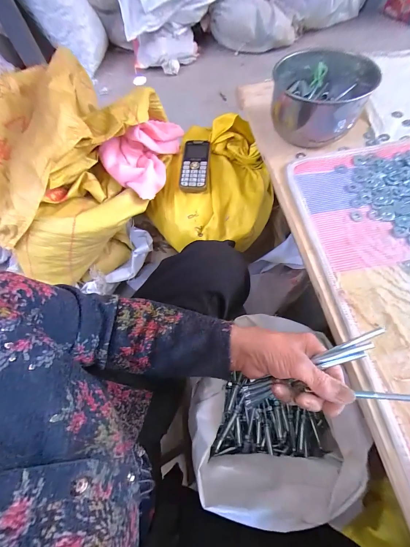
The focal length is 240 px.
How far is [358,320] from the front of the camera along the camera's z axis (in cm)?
30.6

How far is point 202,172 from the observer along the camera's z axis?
0.503m

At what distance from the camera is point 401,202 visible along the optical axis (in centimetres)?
37.9

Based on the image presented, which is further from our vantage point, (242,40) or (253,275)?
(242,40)

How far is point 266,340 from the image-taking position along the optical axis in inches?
10.46

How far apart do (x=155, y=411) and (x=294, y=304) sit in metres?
0.428

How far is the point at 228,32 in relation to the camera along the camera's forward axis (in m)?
1.536

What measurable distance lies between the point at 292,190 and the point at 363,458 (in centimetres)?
39.2

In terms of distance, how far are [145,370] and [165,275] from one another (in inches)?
5.43

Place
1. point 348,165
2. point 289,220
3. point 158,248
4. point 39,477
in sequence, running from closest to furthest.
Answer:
point 39,477 → point 289,220 → point 348,165 → point 158,248

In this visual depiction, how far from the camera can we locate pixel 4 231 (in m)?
0.433

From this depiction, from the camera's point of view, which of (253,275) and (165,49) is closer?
(253,275)

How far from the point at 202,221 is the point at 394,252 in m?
0.316

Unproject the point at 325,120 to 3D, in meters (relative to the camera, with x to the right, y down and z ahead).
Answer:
(0.201, -0.254, 0.407)

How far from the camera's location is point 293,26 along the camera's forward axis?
2.002m

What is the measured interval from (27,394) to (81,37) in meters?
1.695

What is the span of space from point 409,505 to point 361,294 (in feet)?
0.698

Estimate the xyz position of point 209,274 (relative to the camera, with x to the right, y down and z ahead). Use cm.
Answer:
(0.8, 0.1, 37.8)

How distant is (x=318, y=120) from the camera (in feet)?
1.352

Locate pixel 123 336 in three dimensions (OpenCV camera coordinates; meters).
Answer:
(-0.105, 0.080, 0.314)

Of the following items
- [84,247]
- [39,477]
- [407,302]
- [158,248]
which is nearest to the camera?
[39,477]

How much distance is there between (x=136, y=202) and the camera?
483mm
